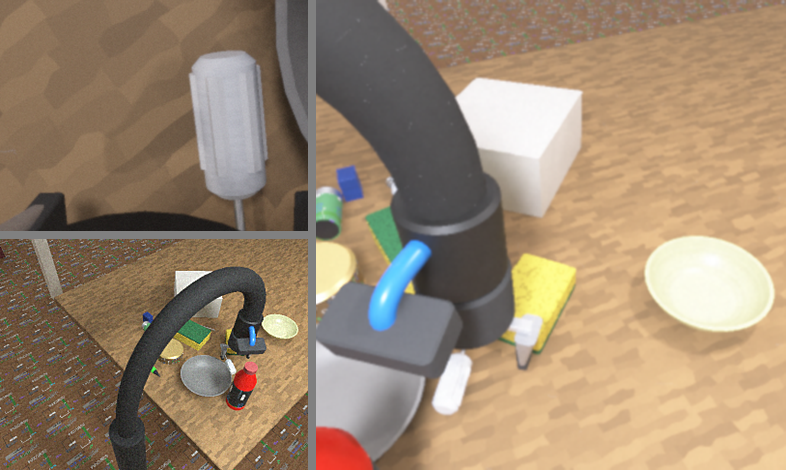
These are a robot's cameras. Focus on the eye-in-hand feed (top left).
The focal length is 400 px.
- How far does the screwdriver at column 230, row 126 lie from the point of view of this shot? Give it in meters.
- Somewhere near 0.120 m.
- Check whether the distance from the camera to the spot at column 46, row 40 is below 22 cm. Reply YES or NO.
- YES.
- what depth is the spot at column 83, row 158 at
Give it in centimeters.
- 15.2 cm or so.
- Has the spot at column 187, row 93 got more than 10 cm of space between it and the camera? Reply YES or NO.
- YES.
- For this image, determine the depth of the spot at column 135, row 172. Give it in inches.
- The depth is 6.0 in.
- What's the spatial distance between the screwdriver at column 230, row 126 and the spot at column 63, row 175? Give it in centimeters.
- Looks like 6.9 cm.
